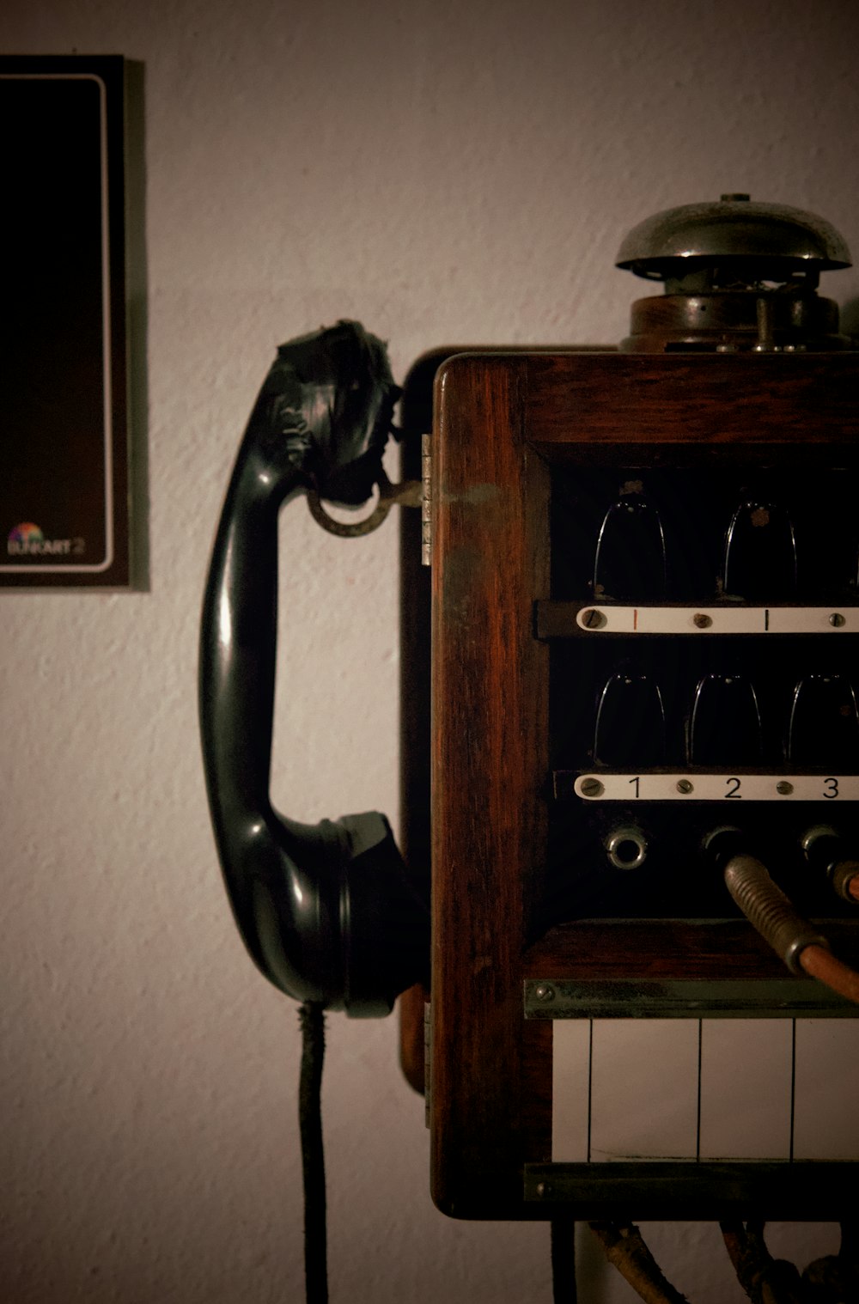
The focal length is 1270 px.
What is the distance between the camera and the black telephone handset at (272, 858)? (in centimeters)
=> 45.0 cm
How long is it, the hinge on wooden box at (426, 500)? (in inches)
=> 1.7 in
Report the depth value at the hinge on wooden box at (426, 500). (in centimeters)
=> 42.1 cm
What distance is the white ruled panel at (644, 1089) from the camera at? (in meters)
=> 0.397 m
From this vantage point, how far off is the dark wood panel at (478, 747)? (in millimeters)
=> 391 mm
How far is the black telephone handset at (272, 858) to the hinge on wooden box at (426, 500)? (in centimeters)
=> 13.8 cm
